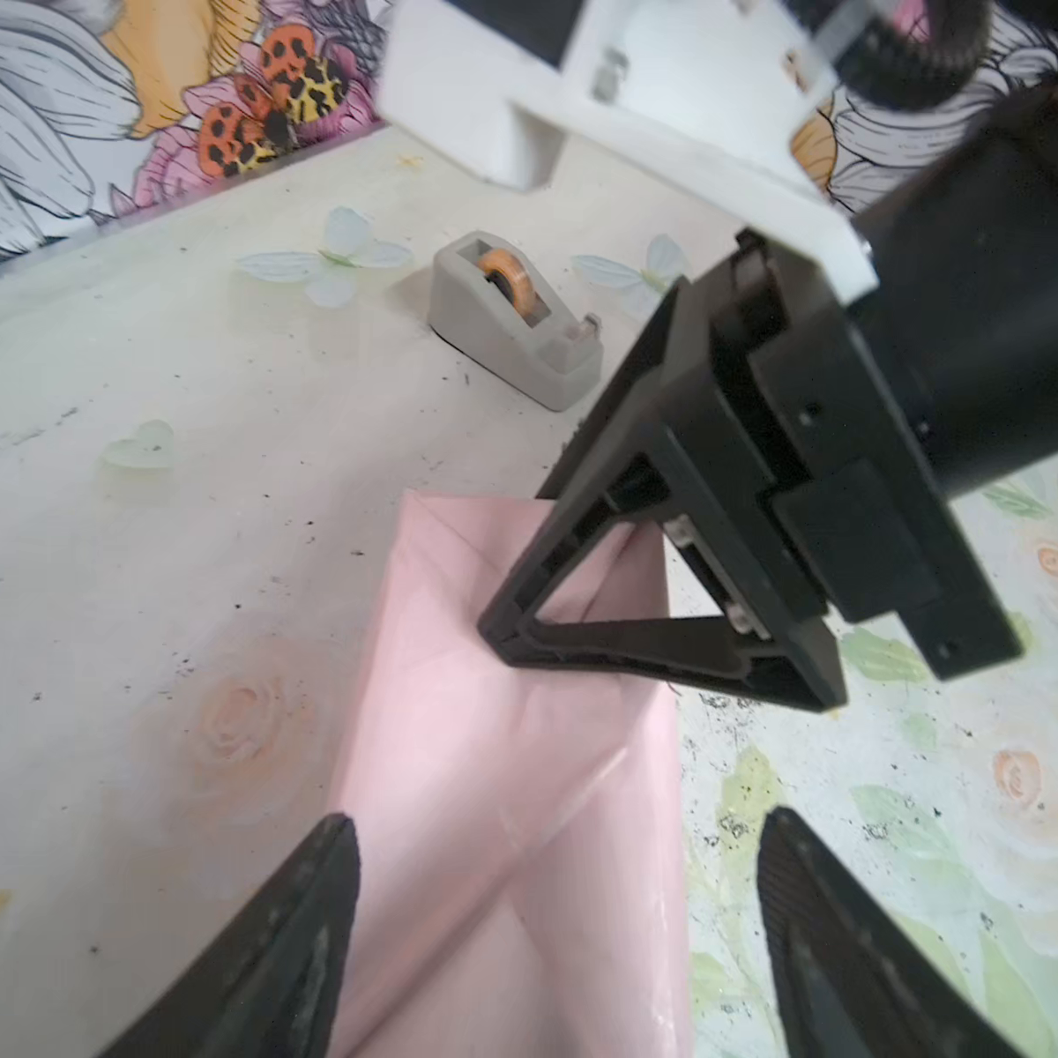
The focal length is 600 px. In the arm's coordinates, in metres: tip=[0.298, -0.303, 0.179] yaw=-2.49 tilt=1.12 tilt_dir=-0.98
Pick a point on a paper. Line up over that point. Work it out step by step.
Paper: pixel (515, 733)
Where the gripper would land: (498, 936)
Error right in the picture ≈ -0.005 m (measured parallel to the ground, though from here the point appears right of the landing spot)
Error up in the picture ≈ 0.030 m
Picture right, in the arm's axes = (cos(yaw), sin(yaw)) = (cos(-2.49), sin(-2.49)) = (-0.795, -0.606)
Picture up, in the arm's axes = (-sin(yaw), cos(yaw)) = (0.606, -0.795)
Move = error right · picture right + error up · picture up = -0.005 · (-0.795, -0.606) + 0.030 · (0.606, -0.795) = (0.022, -0.021) m
Target = tip + move = (0.298, -0.303) + (0.022, -0.021) = (0.320, -0.324) m
Distance to move = √(0.022² + (-0.021)²) = 0.030 m
Lined up to begin with (within 0.02 m)? 0.030 ≥ 0.02, so no
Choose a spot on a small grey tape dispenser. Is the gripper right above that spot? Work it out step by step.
Small grey tape dispenser: pixel (515, 320)
Where the gripper would land: (498, 936)
Error right in the picture ≈ -0.008 m (measured parallel to the ground, though from here the point appears right of the landing spot)
Error up in the picture ≈ 0.294 m
Picture right, in the arm's axes = (cos(yaw), sin(yaw)) = (cos(-2.49), sin(-2.49)) = (-0.795, -0.606)
Picture up, in the arm's axes = (-sin(yaw), cos(yaw)) = (0.606, -0.795)
Move = error right · picture right + error up · picture up = -0.008 · (-0.795, -0.606) + 0.294 · (0.606, -0.795) = (0.185, -0.229) m
Target = tip + move = (0.298, -0.303) + (0.185, -0.229) = (0.483, -0.532) m
Distance to move = √(0.185² + (-0.229)²) = 0.294 m
Lined up (within 0.02 m)? 0.294 ≥ 0.02, so no
